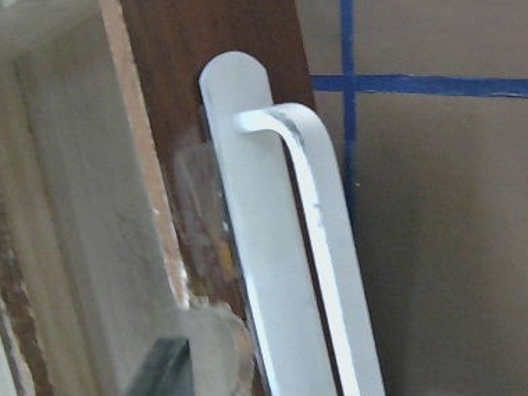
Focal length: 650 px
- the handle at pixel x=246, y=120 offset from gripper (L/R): left by 4.4 centimeters
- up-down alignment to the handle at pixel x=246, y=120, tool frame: up by 4.9 centimeters
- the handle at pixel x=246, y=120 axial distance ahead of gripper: 6.7 centimeters
